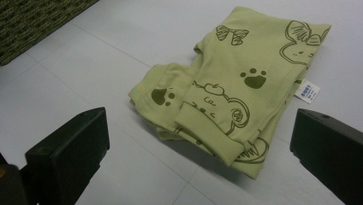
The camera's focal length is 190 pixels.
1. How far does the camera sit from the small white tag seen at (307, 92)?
217 millimetres
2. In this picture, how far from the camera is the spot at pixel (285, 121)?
205 millimetres
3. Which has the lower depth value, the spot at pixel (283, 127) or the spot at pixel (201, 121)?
the spot at pixel (201, 121)
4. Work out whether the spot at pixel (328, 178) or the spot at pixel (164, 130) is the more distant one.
the spot at pixel (164, 130)
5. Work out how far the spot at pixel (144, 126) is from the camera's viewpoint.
220 millimetres
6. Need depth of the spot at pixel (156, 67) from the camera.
232 millimetres
